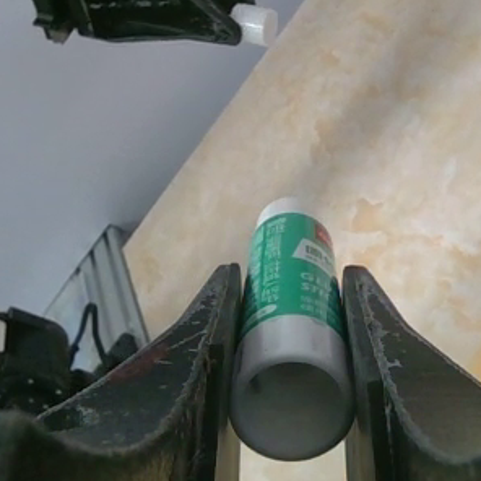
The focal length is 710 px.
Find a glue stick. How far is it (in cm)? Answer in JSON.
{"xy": [294, 312], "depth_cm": 11.5}
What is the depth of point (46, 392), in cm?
55.6
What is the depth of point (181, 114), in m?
0.865
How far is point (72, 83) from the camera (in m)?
0.799
